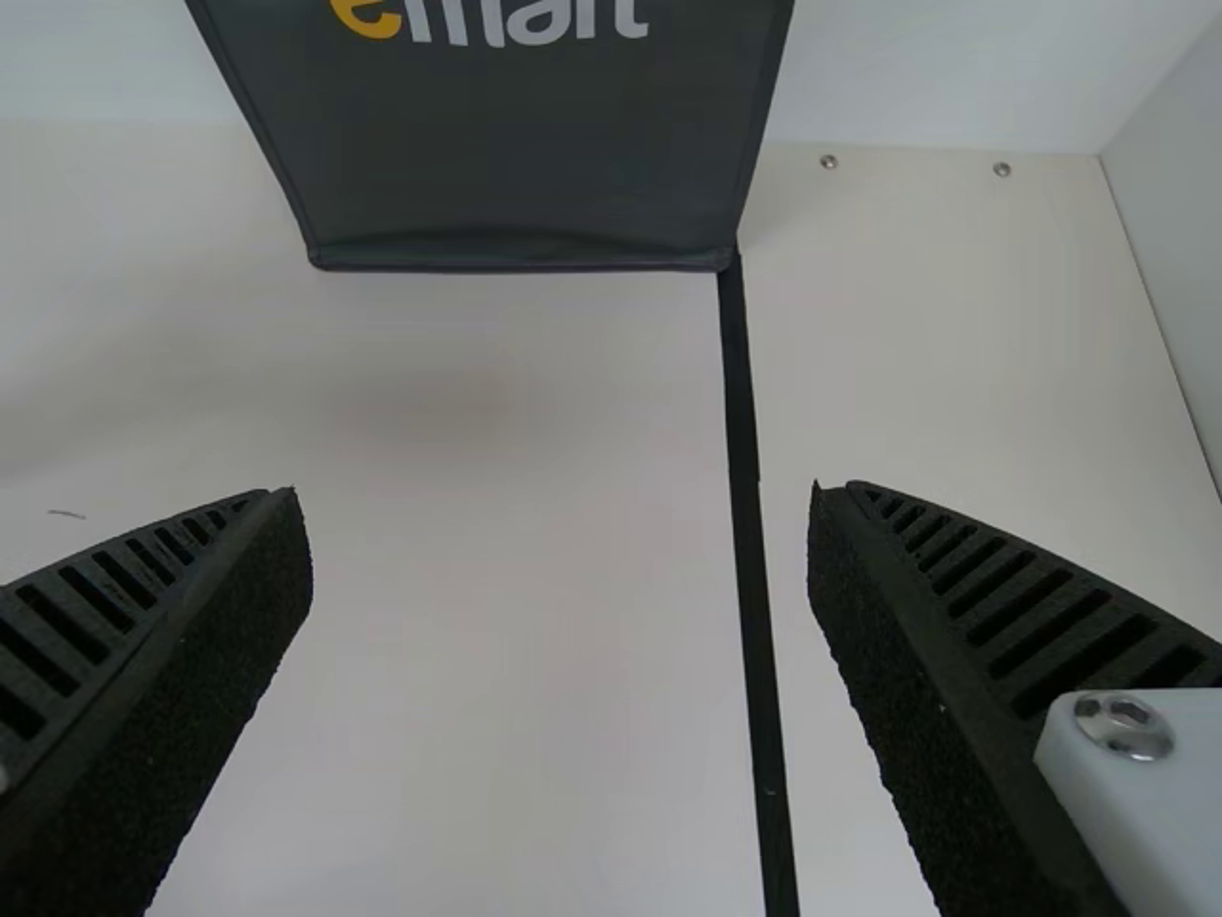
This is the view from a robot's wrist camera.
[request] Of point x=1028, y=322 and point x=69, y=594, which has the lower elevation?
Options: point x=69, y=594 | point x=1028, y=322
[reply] point x=1028, y=322
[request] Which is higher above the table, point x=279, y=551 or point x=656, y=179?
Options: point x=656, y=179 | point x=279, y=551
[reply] point x=279, y=551
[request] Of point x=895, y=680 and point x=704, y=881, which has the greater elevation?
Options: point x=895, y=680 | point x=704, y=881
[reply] point x=895, y=680
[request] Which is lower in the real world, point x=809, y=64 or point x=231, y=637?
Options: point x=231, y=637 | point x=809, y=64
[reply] point x=809, y=64
